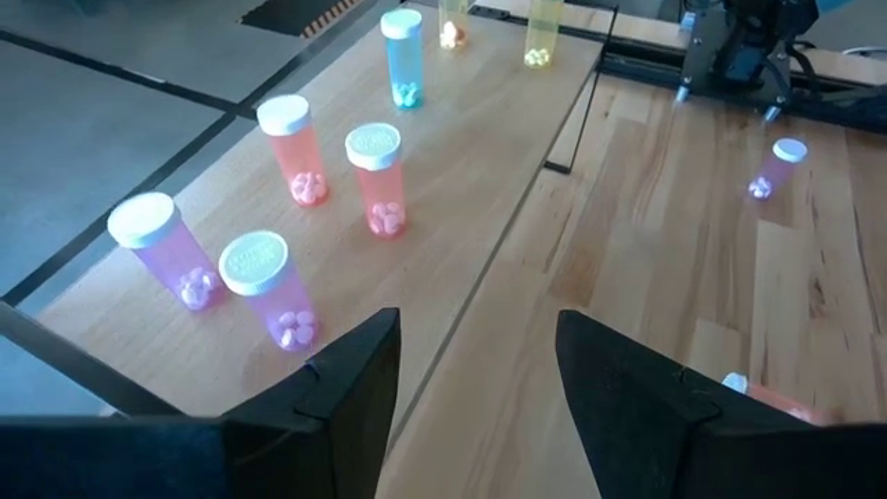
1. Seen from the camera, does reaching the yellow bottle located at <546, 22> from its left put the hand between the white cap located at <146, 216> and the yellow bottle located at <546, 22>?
yes
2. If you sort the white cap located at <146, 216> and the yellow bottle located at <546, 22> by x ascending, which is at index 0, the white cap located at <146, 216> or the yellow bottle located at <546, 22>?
the white cap
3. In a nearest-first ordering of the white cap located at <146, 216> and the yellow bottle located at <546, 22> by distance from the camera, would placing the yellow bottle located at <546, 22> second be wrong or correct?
correct
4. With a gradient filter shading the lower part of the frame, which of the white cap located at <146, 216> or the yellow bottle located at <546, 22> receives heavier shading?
the white cap
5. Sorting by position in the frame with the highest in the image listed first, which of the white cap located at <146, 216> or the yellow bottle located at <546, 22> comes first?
the yellow bottle
